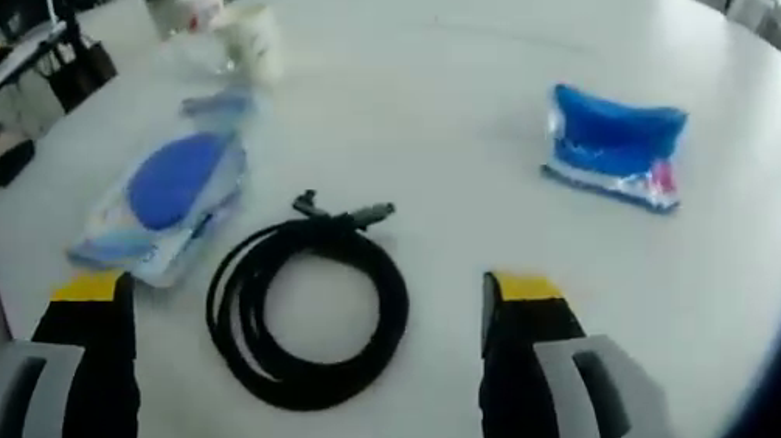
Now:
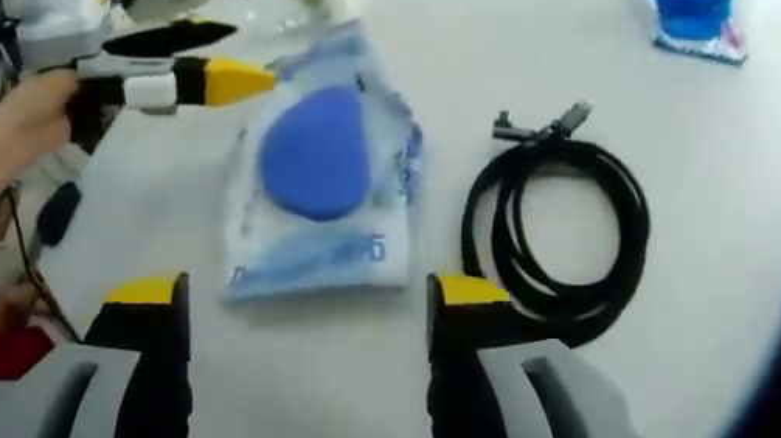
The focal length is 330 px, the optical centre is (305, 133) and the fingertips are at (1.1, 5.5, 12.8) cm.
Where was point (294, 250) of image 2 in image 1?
[119, 239]
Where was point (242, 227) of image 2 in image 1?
[104, 213]
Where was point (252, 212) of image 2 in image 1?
[116, 205]
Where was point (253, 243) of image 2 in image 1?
[104, 225]
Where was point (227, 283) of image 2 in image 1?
[76, 244]
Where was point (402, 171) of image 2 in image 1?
[206, 214]
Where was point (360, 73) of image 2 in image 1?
[235, 129]
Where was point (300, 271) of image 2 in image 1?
[111, 252]
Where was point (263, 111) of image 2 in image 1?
[162, 135]
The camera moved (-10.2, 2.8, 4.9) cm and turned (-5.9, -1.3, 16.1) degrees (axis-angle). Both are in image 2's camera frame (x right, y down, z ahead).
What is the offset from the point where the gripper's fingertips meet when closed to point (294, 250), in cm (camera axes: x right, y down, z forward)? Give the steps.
Match in image 1: (119, 239)
Lens distortion: too large to triangulate
Depth ~ 16.8 cm
Right of the camera ~ -0.6 cm
Down from the camera ~ 6.3 cm
From the fingertips = (right, down, depth) - fingertips = (-0.6, 6.3, 16.8) - (1.1, 5.5, 12.8) = (-1.7, 0.8, 4.0) cm
Would closing now pinch that exact spot? no
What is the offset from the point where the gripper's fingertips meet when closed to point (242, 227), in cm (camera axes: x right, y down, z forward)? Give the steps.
Match in image 1: (104, 213)
Lens distortion: too large to triangulate
Depth ~ 19.4 cm
Right of the camera ~ -3.8 cm
Down from the camera ~ 5.8 cm
From the fingertips = (right, down, depth) - fingertips = (-3.8, 5.8, 19.4) - (1.1, 5.5, 12.8) = (-4.9, 0.3, 6.6) cm
Would closing now pinch that exact spot? no
